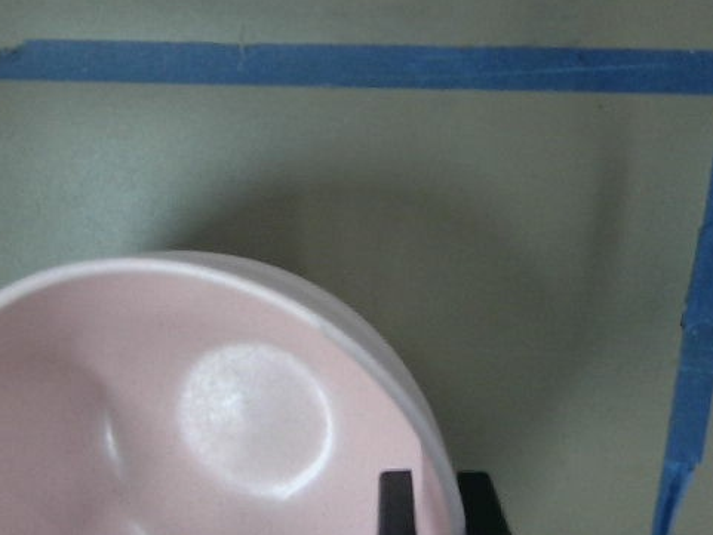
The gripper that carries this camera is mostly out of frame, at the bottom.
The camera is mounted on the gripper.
In the tool frame, the up-or-down offset from the tool line to the small pink bowl at x=140, y=430 is 0.012 metres up.
Aligning the TCP with the small pink bowl at x=140, y=430 requires a shift to the left.
From where the picture was taken, the small pink bowl at x=140, y=430 is about 0.184 metres away.
